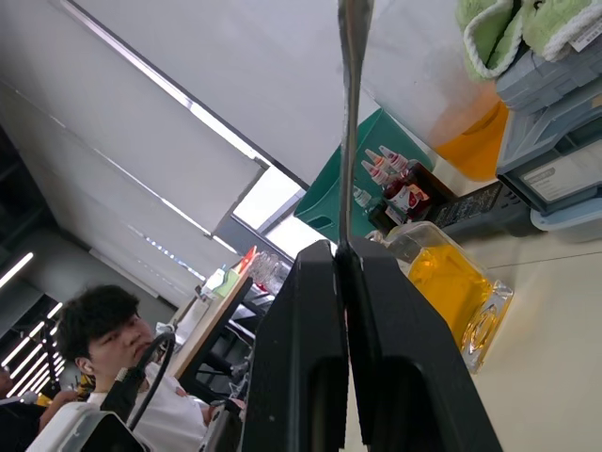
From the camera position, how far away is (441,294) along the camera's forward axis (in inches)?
12.77

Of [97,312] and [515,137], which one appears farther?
[97,312]

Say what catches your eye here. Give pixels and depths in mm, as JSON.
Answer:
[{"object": "person", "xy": [103, 329], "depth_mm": 912}]

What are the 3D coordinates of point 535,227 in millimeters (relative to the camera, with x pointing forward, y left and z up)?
(352, -226, -4)

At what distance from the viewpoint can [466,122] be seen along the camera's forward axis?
46.5 centimetres

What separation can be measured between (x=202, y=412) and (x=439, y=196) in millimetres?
932

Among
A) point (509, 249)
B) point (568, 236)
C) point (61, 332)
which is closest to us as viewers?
point (568, 236)

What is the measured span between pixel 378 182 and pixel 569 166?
28.8cm

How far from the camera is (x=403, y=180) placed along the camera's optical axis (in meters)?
0.54

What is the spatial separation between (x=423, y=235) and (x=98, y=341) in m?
0.89

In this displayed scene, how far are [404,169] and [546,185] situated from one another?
0.775 feet

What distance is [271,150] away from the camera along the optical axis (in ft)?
4.50

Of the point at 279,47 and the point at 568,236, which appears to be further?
the point at 279,47

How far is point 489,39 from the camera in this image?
31.8 cm

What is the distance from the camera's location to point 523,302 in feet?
1.08

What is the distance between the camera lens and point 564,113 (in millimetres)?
289

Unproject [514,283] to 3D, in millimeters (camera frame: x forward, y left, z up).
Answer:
(355, -206, -58)

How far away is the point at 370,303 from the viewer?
67 millimetres
